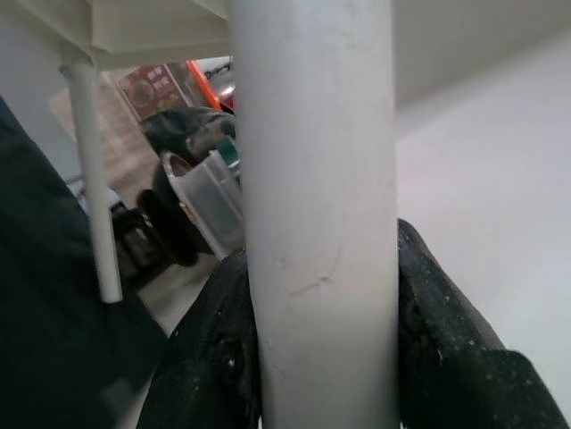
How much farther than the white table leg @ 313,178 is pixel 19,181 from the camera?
75.8 centimeters.
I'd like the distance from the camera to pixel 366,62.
5.8 centimeters.
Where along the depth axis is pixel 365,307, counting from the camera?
6.1 centimeters.
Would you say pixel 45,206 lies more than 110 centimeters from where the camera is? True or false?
False.
